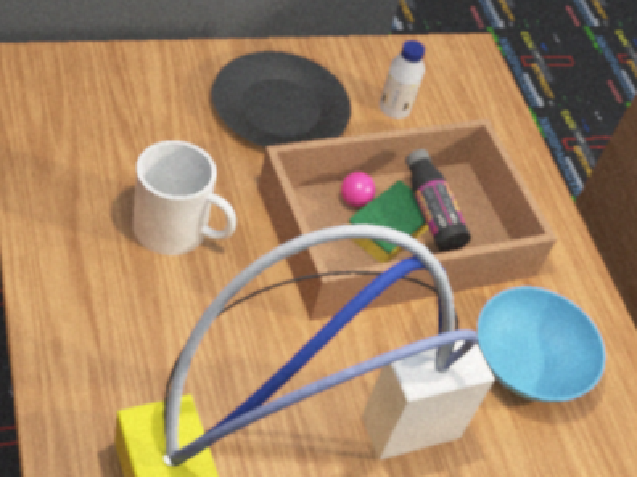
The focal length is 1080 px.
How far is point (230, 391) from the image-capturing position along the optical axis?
114.6 cm

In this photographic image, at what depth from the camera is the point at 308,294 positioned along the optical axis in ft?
3.983

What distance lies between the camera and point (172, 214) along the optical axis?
1186mm

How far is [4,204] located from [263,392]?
0.472 m

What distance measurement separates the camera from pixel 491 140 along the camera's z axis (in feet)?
4.447

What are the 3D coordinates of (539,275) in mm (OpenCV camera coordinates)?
(274, 46, 1325)

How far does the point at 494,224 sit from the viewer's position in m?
1.361

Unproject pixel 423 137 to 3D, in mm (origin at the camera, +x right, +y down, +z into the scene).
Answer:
(131, -126, 1343)

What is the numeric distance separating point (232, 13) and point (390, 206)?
0.727 metres

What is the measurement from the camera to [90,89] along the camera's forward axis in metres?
1.381

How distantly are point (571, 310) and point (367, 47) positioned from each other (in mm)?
507

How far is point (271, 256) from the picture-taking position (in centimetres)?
93.0

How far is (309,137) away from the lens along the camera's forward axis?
4.545ft

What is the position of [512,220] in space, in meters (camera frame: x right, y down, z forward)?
(0.242, -0.022, 1.338)

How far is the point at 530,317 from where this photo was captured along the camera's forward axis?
4.146ft
